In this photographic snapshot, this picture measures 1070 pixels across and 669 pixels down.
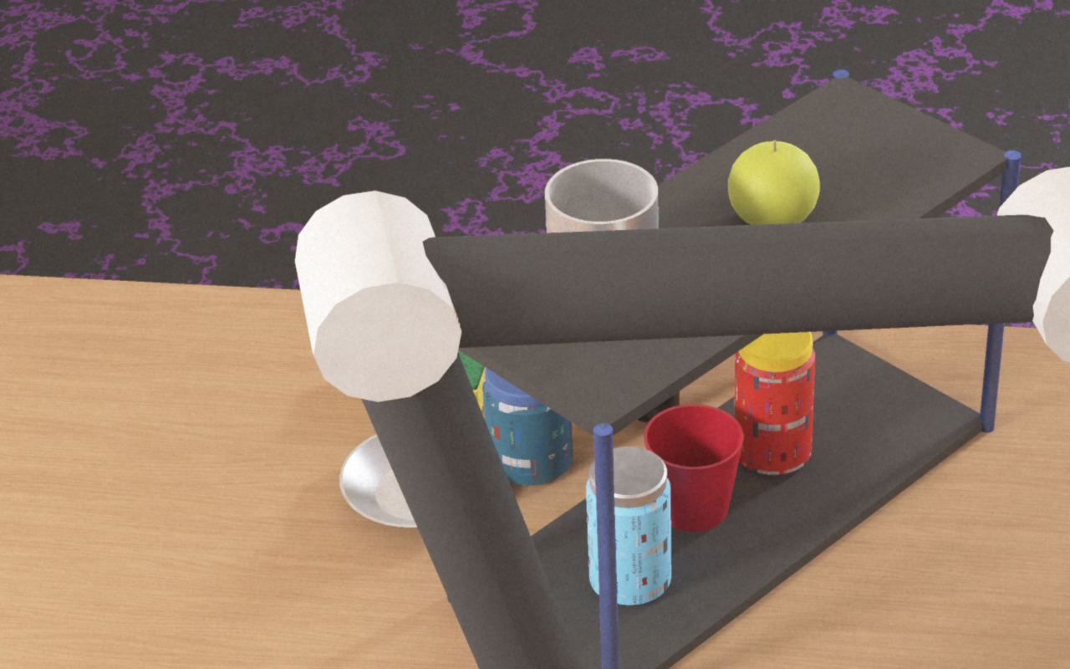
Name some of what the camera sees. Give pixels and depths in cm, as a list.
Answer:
- cup (696,462): 225.5 cm

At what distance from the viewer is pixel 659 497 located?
6.857ft

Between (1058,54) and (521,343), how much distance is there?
2917 mm

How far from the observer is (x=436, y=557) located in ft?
5.587

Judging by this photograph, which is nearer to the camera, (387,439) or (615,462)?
(387,439)

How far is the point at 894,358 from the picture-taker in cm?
242.8

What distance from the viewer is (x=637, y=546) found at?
210.2 cm

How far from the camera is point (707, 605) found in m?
2.149

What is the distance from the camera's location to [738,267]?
1.581 meters

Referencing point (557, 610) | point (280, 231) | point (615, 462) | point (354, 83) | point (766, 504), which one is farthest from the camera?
point (354, 83)

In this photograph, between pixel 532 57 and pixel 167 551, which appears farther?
pixel 532 57

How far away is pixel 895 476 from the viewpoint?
2.271m

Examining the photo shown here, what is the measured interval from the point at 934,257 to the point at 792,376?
608 millimetres

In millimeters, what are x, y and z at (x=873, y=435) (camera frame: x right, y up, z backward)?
(322, -96, -2318)

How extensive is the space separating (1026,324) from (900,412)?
4.689 feet

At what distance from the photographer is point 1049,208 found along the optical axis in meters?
1.637

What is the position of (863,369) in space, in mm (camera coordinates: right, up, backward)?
(323, -34, -2396)

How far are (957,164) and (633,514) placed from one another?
0.420m
